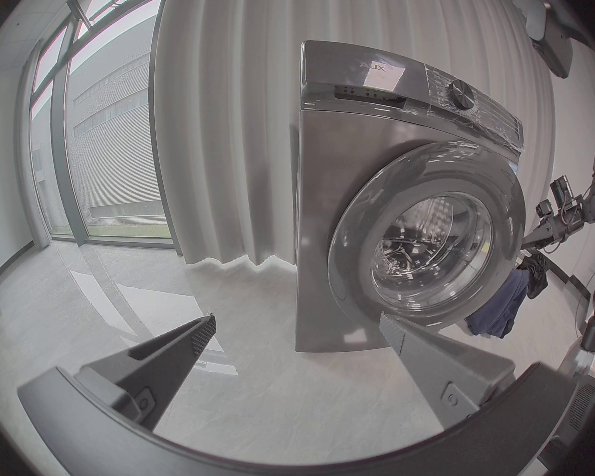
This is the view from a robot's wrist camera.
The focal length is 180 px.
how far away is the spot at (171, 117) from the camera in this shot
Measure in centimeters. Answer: 60.2
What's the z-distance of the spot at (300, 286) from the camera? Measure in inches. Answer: 16.0
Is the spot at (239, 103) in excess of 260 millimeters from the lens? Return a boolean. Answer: True
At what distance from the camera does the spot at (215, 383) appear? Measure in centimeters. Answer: 45.8
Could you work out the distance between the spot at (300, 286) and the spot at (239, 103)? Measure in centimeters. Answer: 75.6
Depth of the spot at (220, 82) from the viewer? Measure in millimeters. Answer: 569
